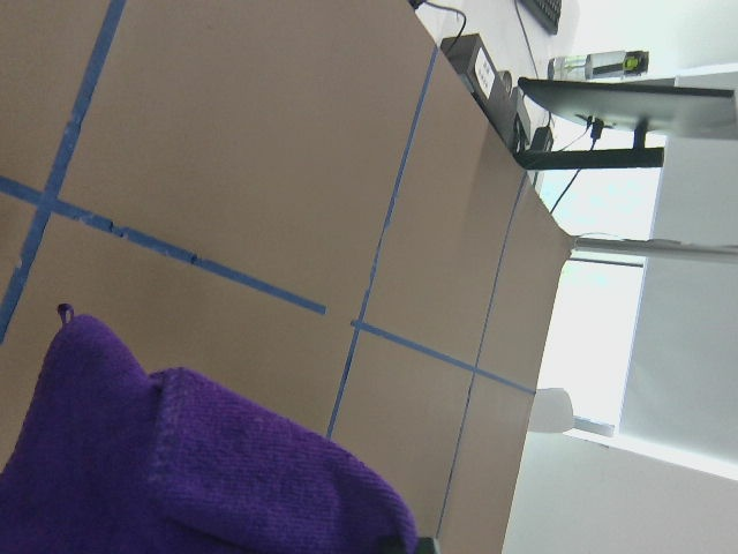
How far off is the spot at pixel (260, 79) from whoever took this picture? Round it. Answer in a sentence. From the lens, the spot at pixel (260, 79) is about 51 cm away.
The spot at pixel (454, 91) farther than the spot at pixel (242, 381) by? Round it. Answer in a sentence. Depth-wise, the spot at pixel (454, 91) exceeds the spot at pixel (242, 381) by 28 cm.
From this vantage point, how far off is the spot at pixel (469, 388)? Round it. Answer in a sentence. Looking through the camera, the spot at pixel (469, 388) is about 100 cm away.
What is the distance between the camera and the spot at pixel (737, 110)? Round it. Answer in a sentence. Relative to the camera, the spot at pixel (737, 110) sits at a depth of 81 cm.
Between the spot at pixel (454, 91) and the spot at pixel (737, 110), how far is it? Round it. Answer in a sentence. The distance of the spot at pixel (737, 110) from the spot at pixel (454, 91) is about 43 cm.
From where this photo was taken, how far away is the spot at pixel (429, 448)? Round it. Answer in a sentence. In this image, the depth of the spot at pixel (429, 448) is roughly 90 cm.
